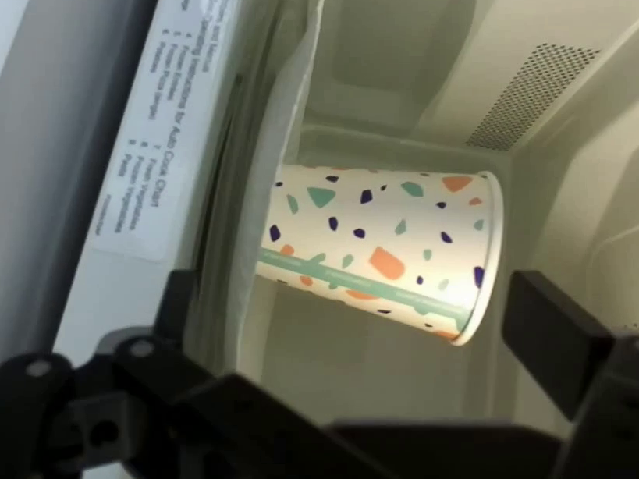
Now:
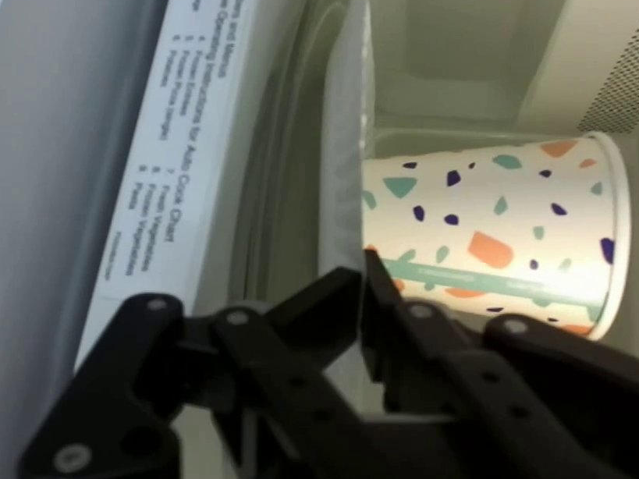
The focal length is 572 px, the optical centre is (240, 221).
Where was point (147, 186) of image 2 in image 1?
[135, 157]
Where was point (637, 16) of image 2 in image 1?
[522, 57]
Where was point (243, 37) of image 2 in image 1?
[224, 39]
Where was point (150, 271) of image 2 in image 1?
[136, 230]
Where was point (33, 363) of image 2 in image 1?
[22, 303]
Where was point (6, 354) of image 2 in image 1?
[5, 292]
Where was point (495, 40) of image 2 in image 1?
[409, 59]
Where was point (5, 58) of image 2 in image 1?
[32, 34]
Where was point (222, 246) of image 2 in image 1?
[195, 215]
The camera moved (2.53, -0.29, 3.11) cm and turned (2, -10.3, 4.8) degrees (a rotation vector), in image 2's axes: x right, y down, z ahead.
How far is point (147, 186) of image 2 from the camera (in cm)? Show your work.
Same point in image 1: (135, 157)
Lens distortion: small
Corrected for the turn = (135, 157) rotated by (-2, 10.3, -4.8) degrees = (235, 183)
Parallax in x = 235 − 147 = 88 px
Pixels from centre = 235 − 240 = -5 px
Depth = (focal length × move right − pixels from centre × move ahead) ÷ parallax = (572 × 2.53 − (-5) × 3.11) ÷ 88 = (1447.16 − (-15.55)) ÷ 88 = 1462.71 ÷ 88 = 16.6 cm
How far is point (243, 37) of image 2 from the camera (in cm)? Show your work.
Same point in image 1: (224, 39)
Lens distortion: small
Corrected for the turn = (224, 39) rotated by (-2, 10.3, -4.8) degrees = (313, 57)
Parallax in x = 313 − 243 = 70 px
Pixels from centre = 313 − 240 = 73 px
Depth = (focal length × move right − pixels from centre × move ahead) ÷ parallax = (572 × 2.53 − 73 × 3.11) ÷ 70 = (1447.16 − 227.03) ÷ 70 = 1220.13 ÷ 70 = 17.4 cm
